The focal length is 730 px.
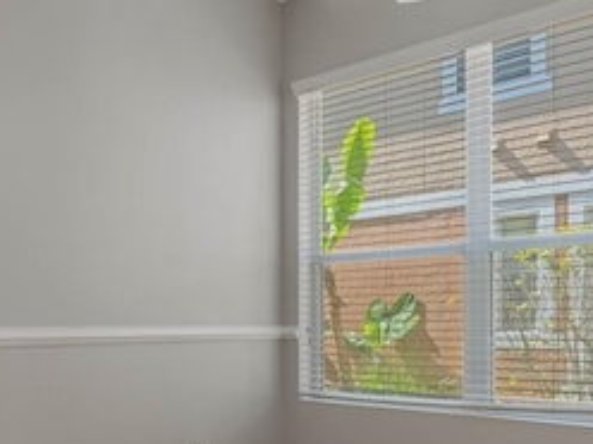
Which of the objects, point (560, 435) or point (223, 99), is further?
point (223, 99)

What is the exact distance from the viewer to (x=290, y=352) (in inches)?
152

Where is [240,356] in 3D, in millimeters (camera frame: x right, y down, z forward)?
(-287, 678, 3612)

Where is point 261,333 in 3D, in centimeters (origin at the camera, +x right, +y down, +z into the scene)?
(-19, 58, 375)

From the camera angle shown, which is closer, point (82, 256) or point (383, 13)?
point (82, 256)

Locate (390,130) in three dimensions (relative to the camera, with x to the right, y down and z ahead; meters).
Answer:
(0.41, -0.41, 3.67)

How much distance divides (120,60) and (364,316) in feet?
5.46

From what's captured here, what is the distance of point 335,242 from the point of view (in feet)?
12.5

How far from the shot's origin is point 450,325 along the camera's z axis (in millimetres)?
3384

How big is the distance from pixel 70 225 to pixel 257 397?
140cm

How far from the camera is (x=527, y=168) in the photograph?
3.26 meters

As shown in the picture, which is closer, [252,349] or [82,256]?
[82,256]

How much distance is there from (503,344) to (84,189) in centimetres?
186

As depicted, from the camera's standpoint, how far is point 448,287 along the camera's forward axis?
3405 mm

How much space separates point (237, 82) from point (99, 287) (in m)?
1.38

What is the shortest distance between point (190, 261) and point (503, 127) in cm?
145

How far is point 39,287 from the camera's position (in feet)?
8.88

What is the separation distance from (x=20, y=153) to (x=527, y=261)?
6.82ft

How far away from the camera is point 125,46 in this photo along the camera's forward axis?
10.6 ft

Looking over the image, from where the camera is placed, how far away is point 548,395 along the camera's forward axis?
10.2ft

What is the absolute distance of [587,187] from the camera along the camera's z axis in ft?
10.2
